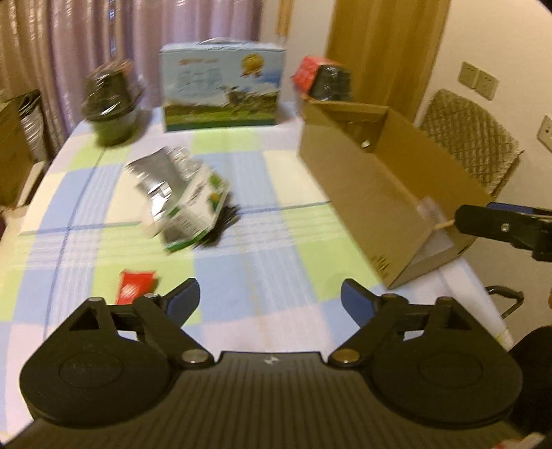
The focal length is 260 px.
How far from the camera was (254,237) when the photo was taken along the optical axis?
1.193ft

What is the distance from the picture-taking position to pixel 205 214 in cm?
33.2

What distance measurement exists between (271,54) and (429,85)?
0.784 metres

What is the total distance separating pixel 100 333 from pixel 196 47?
1.854 ft

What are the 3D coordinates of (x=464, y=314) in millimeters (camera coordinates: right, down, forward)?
(69, 33, 71)

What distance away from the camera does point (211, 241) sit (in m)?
0.350

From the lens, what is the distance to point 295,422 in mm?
40

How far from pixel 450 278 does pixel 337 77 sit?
482 mm

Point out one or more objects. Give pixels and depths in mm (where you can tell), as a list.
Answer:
- small red packet (135, 290)
- checked tablecloth (259, 241): 359 mm
- silver foil pouch (161, 172): 367 mm
- cardboard box (345, 155): 359 mm

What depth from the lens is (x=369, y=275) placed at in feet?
1.106

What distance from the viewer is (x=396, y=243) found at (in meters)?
0.286

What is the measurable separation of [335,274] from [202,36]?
4.712 feet

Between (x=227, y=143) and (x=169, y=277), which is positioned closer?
(x=169, y=277)

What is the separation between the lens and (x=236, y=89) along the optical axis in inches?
20.62

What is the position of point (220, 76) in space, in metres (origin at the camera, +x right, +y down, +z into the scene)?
(-0.114, -0.319, 0.492)

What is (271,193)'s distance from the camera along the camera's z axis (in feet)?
1.428

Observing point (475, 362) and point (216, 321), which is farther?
point (216, 321)

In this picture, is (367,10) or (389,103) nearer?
(367,10)
